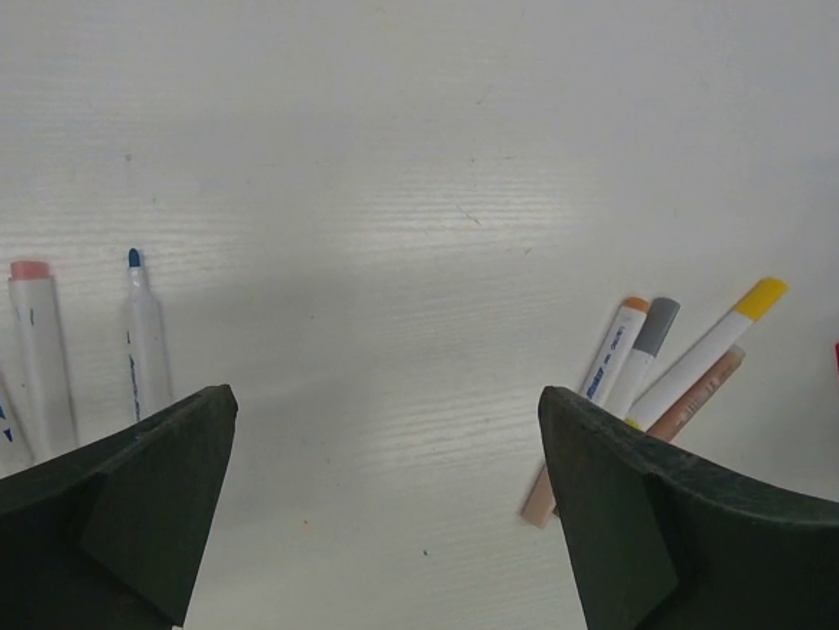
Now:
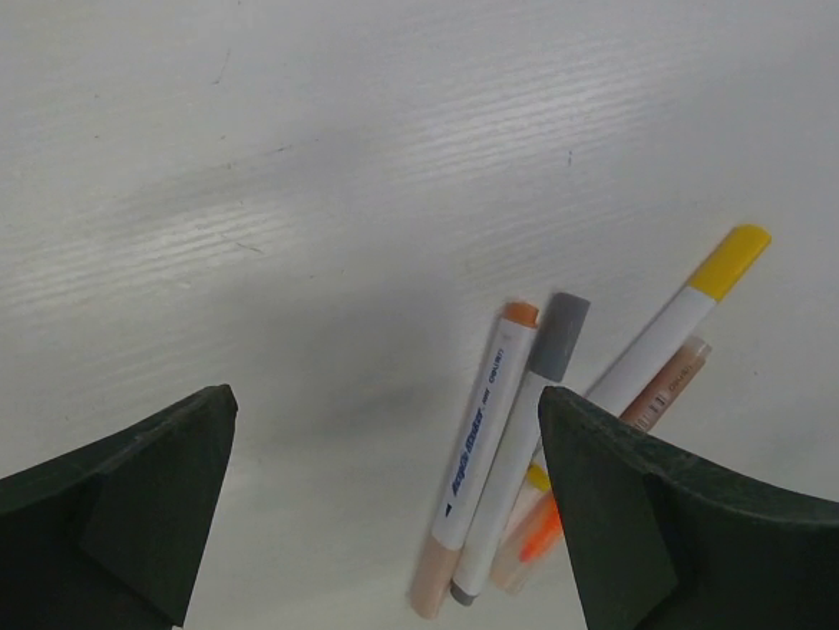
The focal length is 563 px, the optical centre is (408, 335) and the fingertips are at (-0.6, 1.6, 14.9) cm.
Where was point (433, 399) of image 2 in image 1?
[568, 354]
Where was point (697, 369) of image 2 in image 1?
[736, 367]
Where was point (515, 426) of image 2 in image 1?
[621, 386]
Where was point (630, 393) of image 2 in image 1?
[694, 376]
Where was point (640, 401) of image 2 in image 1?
[700, 382]
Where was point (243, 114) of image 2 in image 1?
[490, 128]
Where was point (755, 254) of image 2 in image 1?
[777, 296]
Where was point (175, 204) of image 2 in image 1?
[432, 176]
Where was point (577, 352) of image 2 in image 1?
[667, 339]
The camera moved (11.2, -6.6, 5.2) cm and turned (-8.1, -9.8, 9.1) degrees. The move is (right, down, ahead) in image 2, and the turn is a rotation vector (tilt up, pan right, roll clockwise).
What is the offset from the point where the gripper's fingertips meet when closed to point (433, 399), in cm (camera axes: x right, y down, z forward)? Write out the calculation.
Same point in image 1: (568, 354)
Lens distortion: small
Corrected for the turn = (568, 354) rotated by (8.1, 9.8, -9.1) degrees = (675, 237)
Disparity in x = 675 - 433 = 242 px
Pixels from centre = 675 - 408 = 267 px
Depth = (focal length * move right - pixels from centre * move ahead) / disparity = (563 * 11.2 - 267 * 5.2) / 242 = (6305.6 - 1388.4) / 242 = 4917.2 / 242 = 20.3 cm
Right of the camera = (x - centre x) * depth / focal length = (433 - 408) * 20.3 / 563 = 0.9 cm
Down from the camera = (y - centre y) * depth / focal length = (399 - 335) * 20.3 / 563 = 2.3 cm
Offset = (right, down, depth) - fingertips = (0.9, 2.3, 20.3) - (-0.6, 1.6, 14.9) = (1.5, 0.7, 5.4) cm
Would the fingertips close on that exact spot? no
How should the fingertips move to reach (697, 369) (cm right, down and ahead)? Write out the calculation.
Same point in image 1: (736, 367)
Lens distortion: small
Corrected for the turn = (736, 367) rotated by (8.1, 9.8, -9.1) degrees = (879, 218)
Disparity in x = 879 - 697 = 182 px
Pixels from centre = 879 - 408 = 471 px
Depth = (focal length * move right - pixels from centre * move ahead) / disparity = (563 * 11.2 - 471 * 5.2) / 182 = (6305.6 - 2449.2) / 182 = 3856.4 / 182 = 21.2 cm
Right of the camera = (x - centre x) * depth / focal length = (697 - 408) * 21.2 / 563 = 10.9 cm
Down from the camera = (y - centre y) * depth / focal length = (369 - 335) * 21.2 / 563 = 1.3 cm
Offset = (right, down, depth) - fingertips = (10.9, 1.3, 21.2) - (-0.6, 1.6, 14.9) = (11.5, -0.3, 6.3) cm
Would the fingertips close on that exact spot? no
